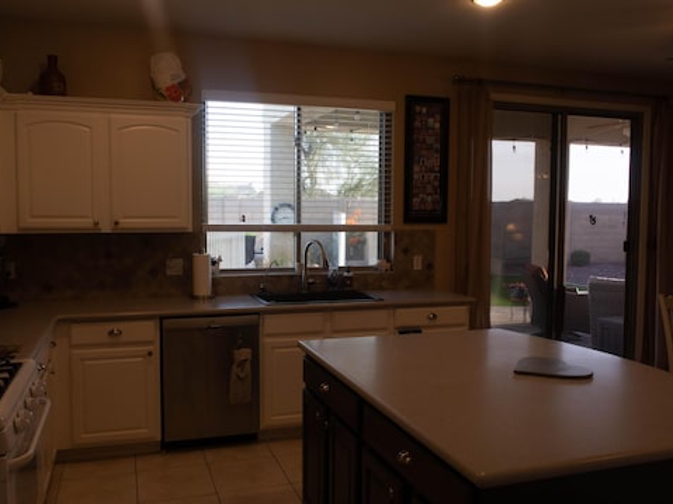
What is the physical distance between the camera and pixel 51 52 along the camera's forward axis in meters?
3.90

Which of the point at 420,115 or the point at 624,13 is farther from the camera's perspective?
the point at 420,115

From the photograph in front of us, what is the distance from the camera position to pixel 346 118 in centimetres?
460

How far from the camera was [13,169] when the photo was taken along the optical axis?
3603 mm

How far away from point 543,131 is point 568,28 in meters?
1.25

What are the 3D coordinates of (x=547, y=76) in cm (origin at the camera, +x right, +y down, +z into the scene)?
(173, -144, 509)

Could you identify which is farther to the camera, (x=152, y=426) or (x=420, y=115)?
(x=420, y=115)

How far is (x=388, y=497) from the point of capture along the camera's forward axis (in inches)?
73.0

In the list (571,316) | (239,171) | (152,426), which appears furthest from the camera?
(571,316)

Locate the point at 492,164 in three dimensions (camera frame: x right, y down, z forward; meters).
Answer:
(1.25, -0.70, 4.98)

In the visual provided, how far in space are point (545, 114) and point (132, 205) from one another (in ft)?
11.2

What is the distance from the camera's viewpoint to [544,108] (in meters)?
5.15

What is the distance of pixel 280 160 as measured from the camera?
4.45 meters

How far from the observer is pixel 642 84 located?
17.8 feet

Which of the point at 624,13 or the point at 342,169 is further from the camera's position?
the point at 342,169

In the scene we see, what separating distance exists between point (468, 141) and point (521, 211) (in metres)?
0.82

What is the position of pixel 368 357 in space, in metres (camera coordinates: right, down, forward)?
(0.13, 0.42, 2.45)

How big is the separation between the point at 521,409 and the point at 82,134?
9.96ft

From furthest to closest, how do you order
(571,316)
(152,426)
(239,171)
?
1. (571,316)
2. (239,171)
3. (152,426)

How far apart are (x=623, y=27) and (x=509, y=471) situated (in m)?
3.59

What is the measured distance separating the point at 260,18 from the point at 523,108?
2377 mm

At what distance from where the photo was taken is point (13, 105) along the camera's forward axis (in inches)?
141

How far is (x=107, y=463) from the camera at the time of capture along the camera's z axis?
3.58 metres
